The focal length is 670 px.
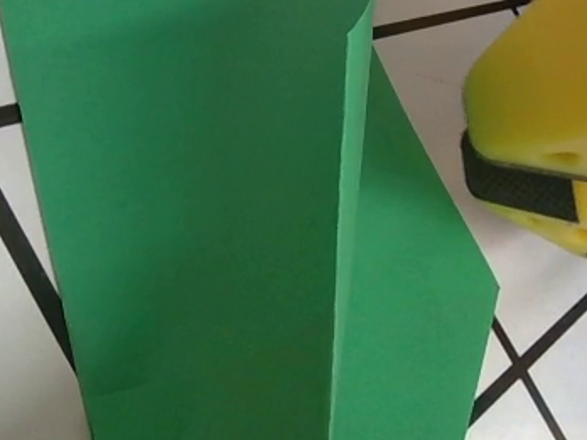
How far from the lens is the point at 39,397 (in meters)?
0.108

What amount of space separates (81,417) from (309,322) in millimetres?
48

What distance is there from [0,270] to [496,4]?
198 mm

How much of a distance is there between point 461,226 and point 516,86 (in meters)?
0.080

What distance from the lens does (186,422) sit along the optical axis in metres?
0.117

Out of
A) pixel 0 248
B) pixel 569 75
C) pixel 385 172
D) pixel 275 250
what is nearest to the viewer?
pixel 569 75

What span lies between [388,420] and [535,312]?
2.61 inches

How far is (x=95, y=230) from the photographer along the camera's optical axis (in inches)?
4.89

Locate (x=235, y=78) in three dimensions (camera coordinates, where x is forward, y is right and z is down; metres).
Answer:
(0.154, -0.013, -0.032)

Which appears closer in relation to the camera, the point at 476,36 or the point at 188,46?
the point at 188,46

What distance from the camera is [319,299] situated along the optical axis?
139mm

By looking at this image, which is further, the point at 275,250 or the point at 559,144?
the point at 275,250

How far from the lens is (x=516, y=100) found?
0.331 feet

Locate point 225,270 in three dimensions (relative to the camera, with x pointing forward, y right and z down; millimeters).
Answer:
(133, -13, 10)

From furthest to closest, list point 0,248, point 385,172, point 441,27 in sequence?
point 441,27 > point 385,172 > point 0,248

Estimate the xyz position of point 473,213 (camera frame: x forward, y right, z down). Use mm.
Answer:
(187, 51, -2)

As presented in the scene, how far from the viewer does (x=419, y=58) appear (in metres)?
0.202

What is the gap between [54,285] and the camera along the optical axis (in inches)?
4.59

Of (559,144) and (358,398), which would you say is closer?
(559,144)

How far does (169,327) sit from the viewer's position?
0.123 metres

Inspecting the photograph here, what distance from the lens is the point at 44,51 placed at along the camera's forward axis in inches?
5.27

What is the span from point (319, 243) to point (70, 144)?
0.054 metres

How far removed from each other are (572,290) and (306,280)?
102mm
